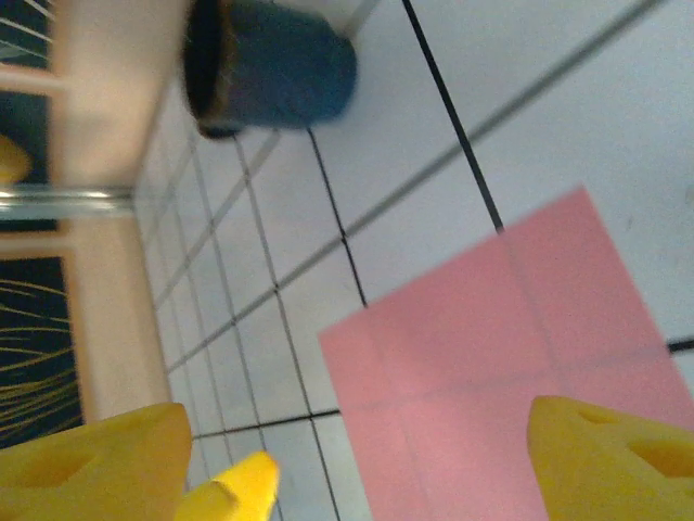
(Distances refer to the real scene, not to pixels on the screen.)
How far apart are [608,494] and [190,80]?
9.77 inches

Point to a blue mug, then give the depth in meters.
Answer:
(270, 65), 0.198 meters

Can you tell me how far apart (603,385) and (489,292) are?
0.055 meters

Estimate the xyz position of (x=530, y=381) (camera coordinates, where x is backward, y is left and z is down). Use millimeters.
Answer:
(-173, -75, 47)

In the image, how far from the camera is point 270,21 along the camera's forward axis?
0.649 feet

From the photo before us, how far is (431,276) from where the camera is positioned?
0.210 meters

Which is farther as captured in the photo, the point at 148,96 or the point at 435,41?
the point at 148,96

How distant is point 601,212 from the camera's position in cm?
14.6

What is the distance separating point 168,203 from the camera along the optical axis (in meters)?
0.553

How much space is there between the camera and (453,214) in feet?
0.642

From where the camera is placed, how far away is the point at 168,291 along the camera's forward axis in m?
0.594

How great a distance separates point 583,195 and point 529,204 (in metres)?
0.020

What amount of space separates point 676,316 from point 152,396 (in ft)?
2.362

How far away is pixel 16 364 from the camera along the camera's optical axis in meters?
0.614

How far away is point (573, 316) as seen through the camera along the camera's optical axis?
0.514 feet

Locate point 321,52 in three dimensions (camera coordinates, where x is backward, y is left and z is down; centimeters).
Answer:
(-21.5, 1.3, -10.7)

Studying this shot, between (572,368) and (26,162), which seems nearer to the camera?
(572,368)
